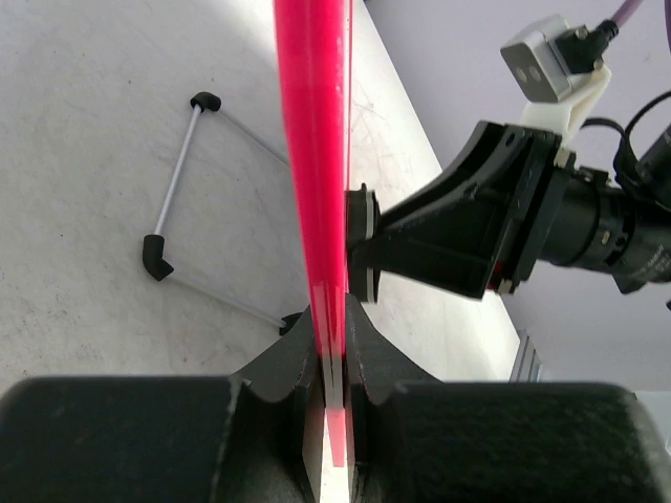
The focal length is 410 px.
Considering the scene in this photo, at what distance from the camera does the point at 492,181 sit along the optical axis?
0.231m

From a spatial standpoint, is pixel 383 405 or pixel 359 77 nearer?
pixel 383 405

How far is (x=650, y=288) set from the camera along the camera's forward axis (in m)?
0.686

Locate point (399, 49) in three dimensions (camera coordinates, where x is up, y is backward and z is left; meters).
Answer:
(0.406, -0.797, -0.120)

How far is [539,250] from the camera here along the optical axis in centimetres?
23.5

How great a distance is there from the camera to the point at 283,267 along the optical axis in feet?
1.019

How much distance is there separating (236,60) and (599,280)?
2.270 feet

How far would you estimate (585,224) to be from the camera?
0.239 metres

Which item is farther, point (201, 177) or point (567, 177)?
point (201, 177)

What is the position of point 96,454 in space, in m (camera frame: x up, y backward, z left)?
(-0.014, -0.030, 0.018)

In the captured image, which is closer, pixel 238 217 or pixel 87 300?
pixel 87 300

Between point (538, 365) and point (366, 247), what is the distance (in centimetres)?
67.4

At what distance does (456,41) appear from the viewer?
29.33 inches

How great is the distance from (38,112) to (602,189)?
12.44 inches

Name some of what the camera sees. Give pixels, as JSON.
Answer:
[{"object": "wire stand", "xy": [174, 182]}]

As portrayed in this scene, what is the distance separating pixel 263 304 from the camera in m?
0.280

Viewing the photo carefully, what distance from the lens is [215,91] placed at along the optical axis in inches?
12.59

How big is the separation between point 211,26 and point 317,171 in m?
0.354
